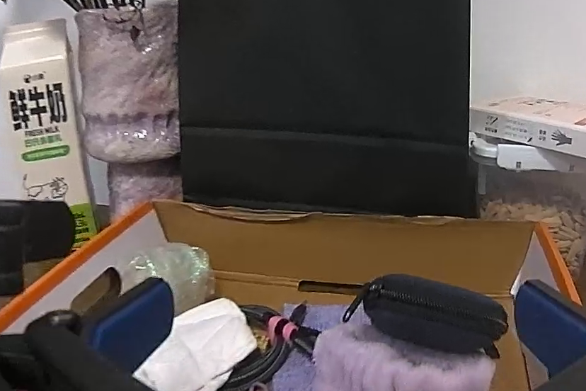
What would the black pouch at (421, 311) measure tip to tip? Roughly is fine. 3 in
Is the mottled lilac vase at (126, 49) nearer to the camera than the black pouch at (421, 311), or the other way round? the black pouch
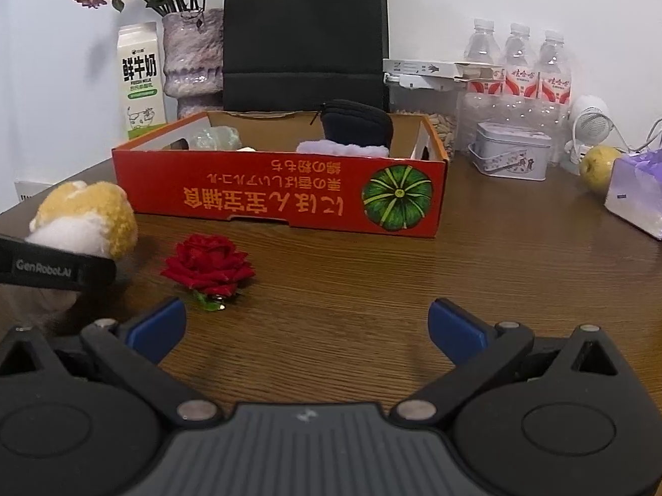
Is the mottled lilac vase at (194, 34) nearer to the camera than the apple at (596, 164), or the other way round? the apple
